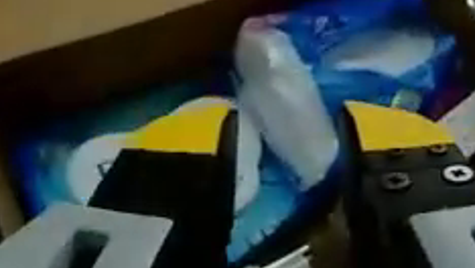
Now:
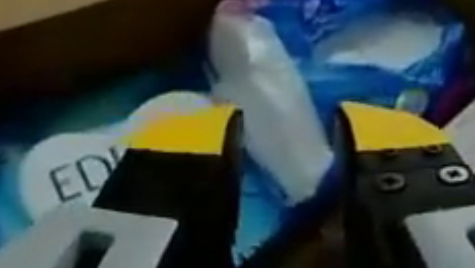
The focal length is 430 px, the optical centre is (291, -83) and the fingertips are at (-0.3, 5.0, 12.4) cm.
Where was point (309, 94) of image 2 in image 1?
[320, 95]
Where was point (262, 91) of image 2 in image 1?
[280, 92]
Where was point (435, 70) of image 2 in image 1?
[427, 74]
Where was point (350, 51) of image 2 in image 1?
[355, 60]
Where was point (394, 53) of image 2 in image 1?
[393, 61]
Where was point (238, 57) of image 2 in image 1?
[260, 65]
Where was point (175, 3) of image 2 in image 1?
[205, 20]
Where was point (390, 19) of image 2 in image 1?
[391, 33]
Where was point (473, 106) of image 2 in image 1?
[463, 105]
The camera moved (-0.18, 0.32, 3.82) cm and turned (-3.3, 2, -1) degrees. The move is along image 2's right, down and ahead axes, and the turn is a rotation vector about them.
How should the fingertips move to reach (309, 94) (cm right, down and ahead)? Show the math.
Same point in image 1: (320, 95)
Lens distortion: large, but it has little effect on this depth
Corrected for the turn = (320, 95) rotated by (3.3, -2, 1) degrees = (302, 67)
Disparity in y = 67 - 94 = -27 px
Pixels from centre = 67 - (-83) = 150 px
Depth = (focal length * move down - pixels from centre * move ahead) / disparity = (430 * 0.32 - 150 * 3.82) / (-27) = (137.6 - 573) / (-27) = -435.4 / (-27) = 16.1 cm
Right of the camera: about 0.7 cm
Down from the camera: about 7.1 cm
Offset = (right, down, depth) - fingertips = (0.7, 7.1, 16.1) - (-0.3, 5.0, 12.4) = (1.0, 2.1, 3.7) cm
Between the fingers? no
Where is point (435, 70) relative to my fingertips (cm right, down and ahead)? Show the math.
Same point in image 1: (427, 74)
Lens distortion: large, but it has little effect on this depth
Corrected for the turn = (427, 74) rotated by (3.3, -2, 1) degrees = (406, 47)
Disparity in x = 406 - 435 = -29 px
Pixels from centre = 406 - 291 = 115 px
Depth = (focal length * move right - pixels from centre * move ahead) / disparity = (430 * (-0.18) - 115 * 3.82) / (-29) = (-77.4 - 439.3) / (-29) = -516.7 / (-29) = 17.8 cm
Right of the camera: about 6.5 cm
Down from the camera: about 6.9 cm
Offset = (right, down, depth) - fingertips = (6.5, 6.9, 17.8) - (-0.3, 5.0, 12.4) = (6.8, 1.9, 5.4) cm
Between the fingers? no
